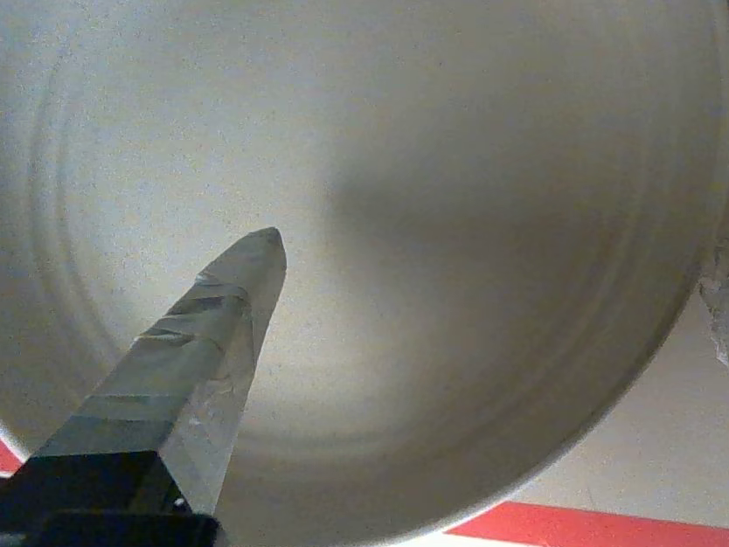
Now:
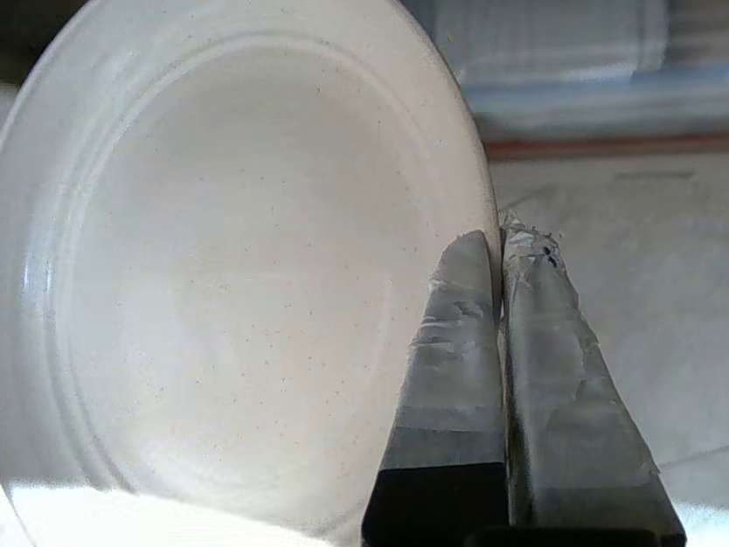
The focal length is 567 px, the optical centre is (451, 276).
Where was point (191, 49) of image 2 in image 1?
out of view
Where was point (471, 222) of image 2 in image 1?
moved
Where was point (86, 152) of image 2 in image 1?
out of view
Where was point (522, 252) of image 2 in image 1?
moved
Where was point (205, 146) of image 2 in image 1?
out of view
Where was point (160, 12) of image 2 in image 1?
out of view
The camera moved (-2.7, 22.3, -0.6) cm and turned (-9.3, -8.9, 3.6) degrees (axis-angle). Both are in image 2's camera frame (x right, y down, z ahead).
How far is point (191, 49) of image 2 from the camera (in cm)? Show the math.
Same point in image 1: out of view, so can't triangulate
Estimated depth ≈ 18.1 cm
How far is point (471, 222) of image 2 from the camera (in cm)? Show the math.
Same point in image 1: it moved, so can't triangulate
Estimated depth ≈ 14.0 cm
